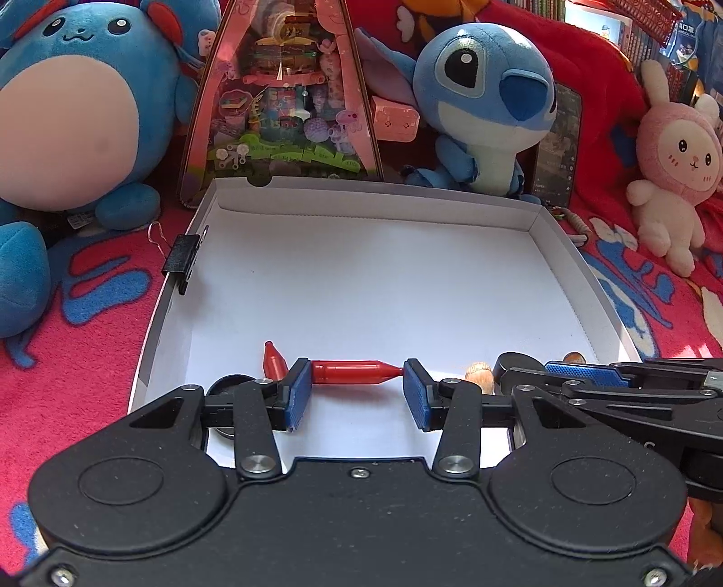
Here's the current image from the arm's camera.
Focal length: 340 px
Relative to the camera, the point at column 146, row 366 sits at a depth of 13.2 centimeters.
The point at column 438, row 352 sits 19.9 centimeters from the camera.
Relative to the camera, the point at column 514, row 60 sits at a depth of 20.3 centimeters.
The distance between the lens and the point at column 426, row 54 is 23.4 centimeters.
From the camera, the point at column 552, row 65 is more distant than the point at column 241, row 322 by 10.7 centimeters.
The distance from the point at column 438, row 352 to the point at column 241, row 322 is 12.1 centimeters.
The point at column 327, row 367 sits 16.3 centimeters from the camera.
